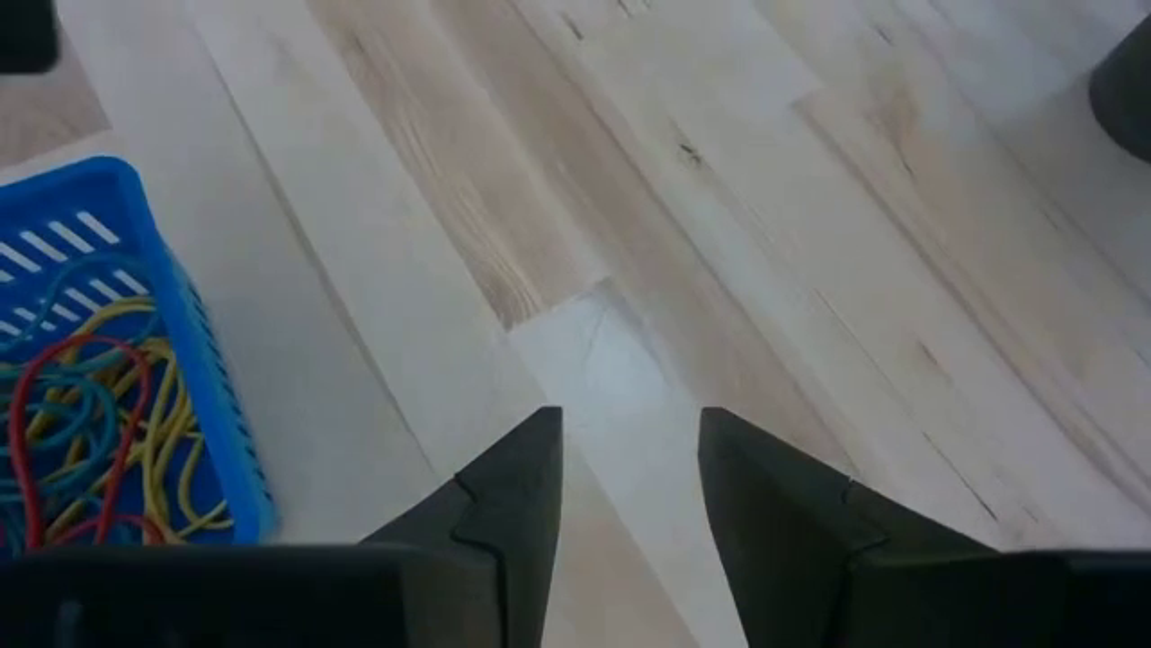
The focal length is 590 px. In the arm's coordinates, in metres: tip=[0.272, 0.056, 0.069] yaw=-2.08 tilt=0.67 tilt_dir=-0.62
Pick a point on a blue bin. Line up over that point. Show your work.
Blue bin: pixel (74, 209)
Spot straight below the gripper: (587, 465)
Offset right in the image ≈ -0.145 m
Offset up in the image ≈ 0.063 m
Image right, in the arm's axes = (cos(yaw), sin(yaw)) = (cos(-2.08), sin(-2.08)) = (-0.487, -0.873)
Image up, in the arm's axes = (-sin(yaw), cos(yaw)) = (0.873, -0.487)
Move = offset right * image right + offset up * image up = -0.145 * (-0.487, -0.873) + 0.063 * (0.873, -0.487) = (0.126, 0.096) m
New position = tip + move = (0.272, 0.056) + (0.126, 0.096) = (0.398, 0.152) m
Length of the move = sqrt(0.126^2 + 0.096^2) = 0.158 m
Lined up before moving (within 0.02 m)? 0.158 >= 0.02, so no
